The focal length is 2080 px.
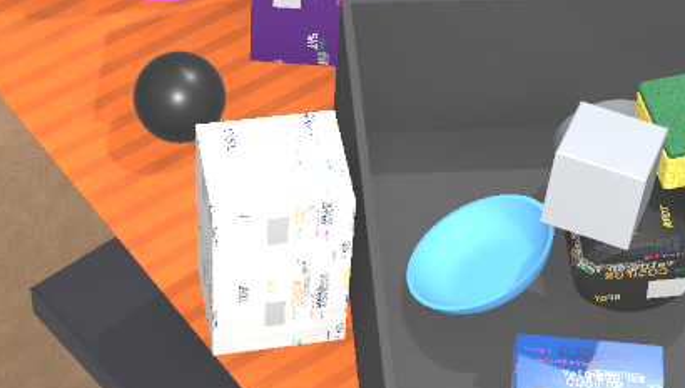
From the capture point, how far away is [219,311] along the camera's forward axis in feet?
3.80

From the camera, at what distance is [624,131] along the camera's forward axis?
1.14 meters

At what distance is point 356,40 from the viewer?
1232 millimetres

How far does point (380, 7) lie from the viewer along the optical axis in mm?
1212

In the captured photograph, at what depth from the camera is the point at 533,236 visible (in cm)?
121.7

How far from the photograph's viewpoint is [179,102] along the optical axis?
1.25m

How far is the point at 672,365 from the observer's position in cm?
120.0

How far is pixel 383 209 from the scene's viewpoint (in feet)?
4.14
